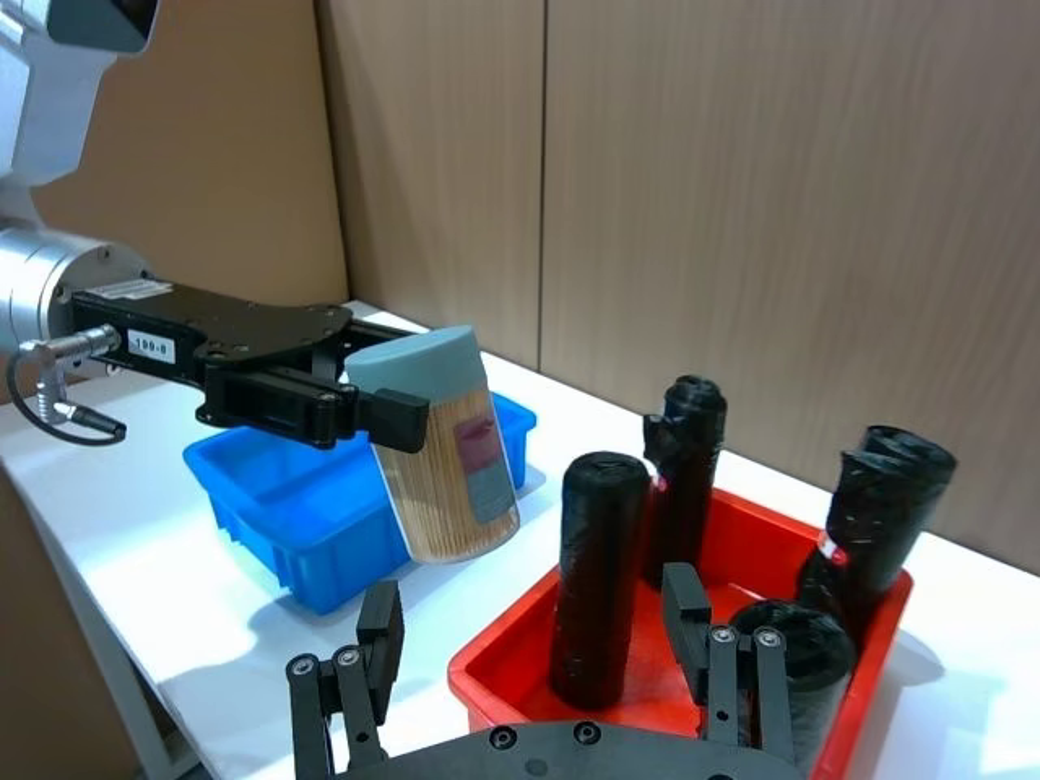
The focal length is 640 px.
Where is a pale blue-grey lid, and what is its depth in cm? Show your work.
Position in the image: (434, 364)
Edges: (354, 384), (479, 357)
Span in the image = √((479 − 354)² + (384 − 357)²) = 128 px
Real span ≈ 4.5 cm
Distance = focal length × real span ÷ span in the image = 640 × 4.5 ÷ 128 = 22.5 cm
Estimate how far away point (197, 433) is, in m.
0.658
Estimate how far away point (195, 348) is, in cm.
23.3
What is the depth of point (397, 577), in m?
0.479
